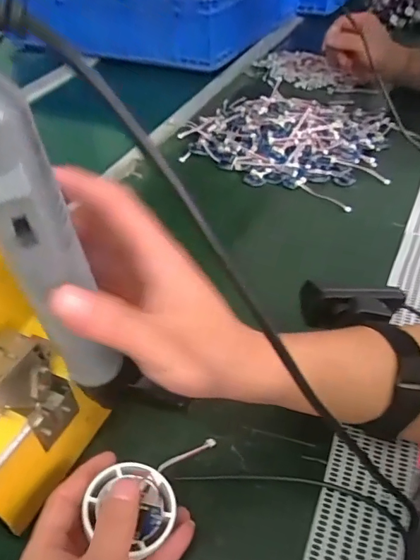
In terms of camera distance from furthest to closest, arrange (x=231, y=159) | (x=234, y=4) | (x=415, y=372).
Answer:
(x=234, y=4), (x=231, y=159), (x=415, y=372)

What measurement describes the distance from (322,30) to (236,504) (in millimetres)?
1259

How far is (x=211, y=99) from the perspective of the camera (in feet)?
2.720

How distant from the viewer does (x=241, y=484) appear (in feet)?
0.964

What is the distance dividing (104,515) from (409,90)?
0.868 meters

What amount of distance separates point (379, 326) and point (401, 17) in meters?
1.156

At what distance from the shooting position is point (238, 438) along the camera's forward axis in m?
0.329

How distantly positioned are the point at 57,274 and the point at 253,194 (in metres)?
0.467

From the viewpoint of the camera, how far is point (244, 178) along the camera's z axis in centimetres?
64.8

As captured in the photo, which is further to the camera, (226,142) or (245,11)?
(245,11)

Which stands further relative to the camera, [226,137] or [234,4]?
[234,4]

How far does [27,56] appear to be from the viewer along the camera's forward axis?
116.6cm

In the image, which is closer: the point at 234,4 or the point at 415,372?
the point at 415,372

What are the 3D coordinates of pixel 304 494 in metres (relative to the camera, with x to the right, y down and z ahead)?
(0.062, 0.144, 0.284)

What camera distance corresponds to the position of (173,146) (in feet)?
2.297

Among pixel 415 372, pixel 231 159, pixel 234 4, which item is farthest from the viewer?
pixel 234 4

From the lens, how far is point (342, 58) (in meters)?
0.801

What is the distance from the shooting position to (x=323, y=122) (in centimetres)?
69.8

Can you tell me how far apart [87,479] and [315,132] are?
56.8cm

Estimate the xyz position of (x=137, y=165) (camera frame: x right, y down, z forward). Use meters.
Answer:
(-0.101, -0.145, 0.646)

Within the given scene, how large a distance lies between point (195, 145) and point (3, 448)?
1.789 ft

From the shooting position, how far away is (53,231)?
0.587 ft

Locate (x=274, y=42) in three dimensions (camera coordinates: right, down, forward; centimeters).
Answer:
(14.1, -52.0, 115.5)
